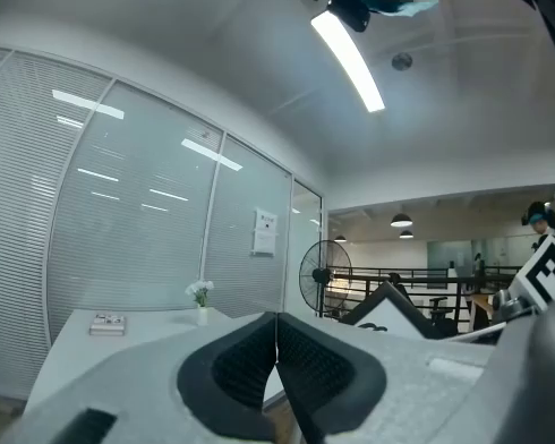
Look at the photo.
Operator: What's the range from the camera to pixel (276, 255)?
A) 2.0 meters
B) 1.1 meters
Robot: A
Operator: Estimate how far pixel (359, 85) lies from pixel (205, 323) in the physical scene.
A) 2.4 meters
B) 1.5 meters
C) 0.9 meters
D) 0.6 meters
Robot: A
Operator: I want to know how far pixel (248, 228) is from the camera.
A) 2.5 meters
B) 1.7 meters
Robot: B
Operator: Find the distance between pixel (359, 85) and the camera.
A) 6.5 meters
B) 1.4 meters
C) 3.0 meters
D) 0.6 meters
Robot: B
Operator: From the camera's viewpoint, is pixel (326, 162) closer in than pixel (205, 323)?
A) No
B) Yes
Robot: A
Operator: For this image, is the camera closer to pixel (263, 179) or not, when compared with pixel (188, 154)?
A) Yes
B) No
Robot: B
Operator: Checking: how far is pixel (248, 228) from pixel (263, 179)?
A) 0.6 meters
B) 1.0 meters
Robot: A
